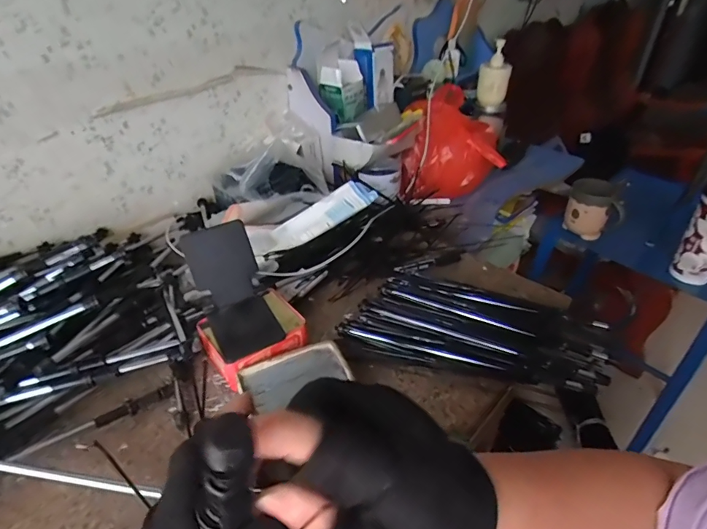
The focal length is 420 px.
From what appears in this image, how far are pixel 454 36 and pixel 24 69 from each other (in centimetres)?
97.8

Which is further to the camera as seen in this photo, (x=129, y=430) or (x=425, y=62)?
(x=425, y=62)

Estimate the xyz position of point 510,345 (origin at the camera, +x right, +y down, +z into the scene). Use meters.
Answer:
(0.208, 0.108, 0.557)

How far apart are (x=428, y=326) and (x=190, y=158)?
55.8 centimetres

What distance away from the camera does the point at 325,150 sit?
35.80 inches

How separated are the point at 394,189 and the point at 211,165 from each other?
0.38 m

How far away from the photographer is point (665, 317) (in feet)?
4.48

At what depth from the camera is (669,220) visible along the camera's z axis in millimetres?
824

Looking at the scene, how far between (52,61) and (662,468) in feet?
2.75

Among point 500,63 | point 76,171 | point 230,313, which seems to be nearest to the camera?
point 230,313

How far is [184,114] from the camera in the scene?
30.30 inches

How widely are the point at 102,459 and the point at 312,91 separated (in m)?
0.71

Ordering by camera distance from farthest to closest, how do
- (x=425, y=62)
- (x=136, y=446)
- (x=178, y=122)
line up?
(x=425, y=62) → (x=178, y=122) → (x=136, y=446)

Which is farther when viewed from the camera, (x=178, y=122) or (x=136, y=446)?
(x=178, y=122)

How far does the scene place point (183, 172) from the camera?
32.11 inches

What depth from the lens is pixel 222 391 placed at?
54.0cm

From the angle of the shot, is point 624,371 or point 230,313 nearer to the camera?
point 230,313

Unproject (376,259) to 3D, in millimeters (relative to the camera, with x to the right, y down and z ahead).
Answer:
(40, -8, 737)

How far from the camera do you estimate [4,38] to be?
55.8 cm

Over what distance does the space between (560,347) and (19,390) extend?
672 mm

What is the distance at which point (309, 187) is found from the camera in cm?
76.3

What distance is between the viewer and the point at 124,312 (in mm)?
571

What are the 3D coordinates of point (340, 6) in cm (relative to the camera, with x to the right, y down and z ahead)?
(-2.7, -52.8, 85.8)
